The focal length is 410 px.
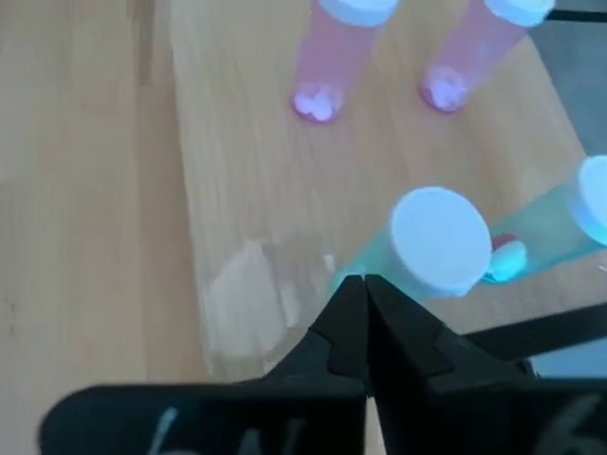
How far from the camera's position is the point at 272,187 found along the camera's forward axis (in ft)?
0.532

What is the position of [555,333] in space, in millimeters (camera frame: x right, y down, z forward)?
(82, 34, 127)

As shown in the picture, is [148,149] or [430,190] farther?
[148,149]

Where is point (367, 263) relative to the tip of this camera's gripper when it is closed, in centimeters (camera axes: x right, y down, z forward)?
(0.1, -0.7, 0.7)

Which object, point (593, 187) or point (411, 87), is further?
point (411, 87)

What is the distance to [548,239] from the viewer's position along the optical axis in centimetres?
12.7

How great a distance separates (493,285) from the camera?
0.526 feet

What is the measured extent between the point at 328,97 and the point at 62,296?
0.710 ft

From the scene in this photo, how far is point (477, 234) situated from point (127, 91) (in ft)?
1.031

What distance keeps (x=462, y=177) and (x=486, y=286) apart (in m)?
0.051

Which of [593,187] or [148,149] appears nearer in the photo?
[593,187]

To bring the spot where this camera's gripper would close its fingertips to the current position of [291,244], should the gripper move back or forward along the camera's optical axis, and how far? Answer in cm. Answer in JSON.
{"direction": "forward", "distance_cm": 4.7}

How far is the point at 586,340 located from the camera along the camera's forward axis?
12.7cm

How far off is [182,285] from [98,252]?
0.199 ft

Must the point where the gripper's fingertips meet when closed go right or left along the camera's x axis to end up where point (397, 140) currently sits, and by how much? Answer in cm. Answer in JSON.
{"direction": "right", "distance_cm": 2.6}

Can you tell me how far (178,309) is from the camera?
279 millimetres

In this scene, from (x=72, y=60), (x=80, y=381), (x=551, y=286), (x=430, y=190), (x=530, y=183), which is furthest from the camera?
(x=72, y=60)

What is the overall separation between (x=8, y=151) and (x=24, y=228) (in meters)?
0.061

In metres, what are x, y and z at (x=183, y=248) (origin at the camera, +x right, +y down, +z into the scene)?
(-0.084, 0.015, 0.294)

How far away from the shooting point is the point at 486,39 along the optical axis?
0.503 feet

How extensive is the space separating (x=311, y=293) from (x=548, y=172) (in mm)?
135

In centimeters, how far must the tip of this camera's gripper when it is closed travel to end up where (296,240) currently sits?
5.3

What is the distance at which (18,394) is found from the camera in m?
0.247

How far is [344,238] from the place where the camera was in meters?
0.160

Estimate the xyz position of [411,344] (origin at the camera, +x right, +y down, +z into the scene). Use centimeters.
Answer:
(1.8, 2.0, 6.7)

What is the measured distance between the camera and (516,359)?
0.121 m

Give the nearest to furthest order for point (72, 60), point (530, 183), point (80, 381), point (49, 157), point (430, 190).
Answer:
point (430, 190) < point (530, 183) < point (80, 381) < point (49, 157) < point (72, 60)
